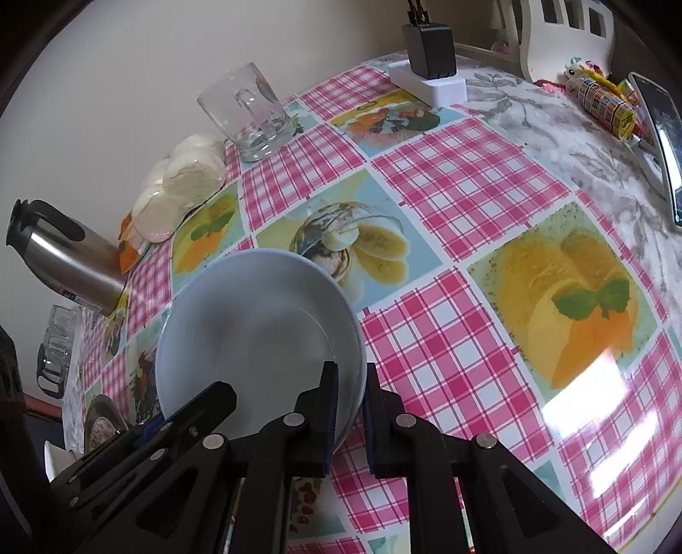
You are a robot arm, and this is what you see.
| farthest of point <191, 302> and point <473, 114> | point <473, 114> |
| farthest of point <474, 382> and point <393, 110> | point <393, 110> |
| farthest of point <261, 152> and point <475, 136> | point <261, 152> |
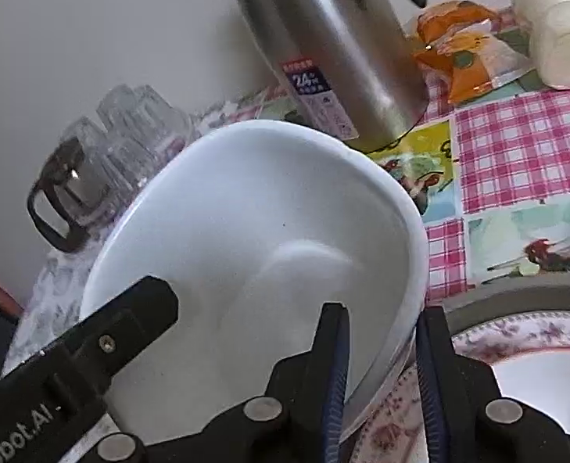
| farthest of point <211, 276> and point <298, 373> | point <211, 276> |
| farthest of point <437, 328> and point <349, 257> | point <349, 257> |
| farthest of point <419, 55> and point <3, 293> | point <3, 293> |
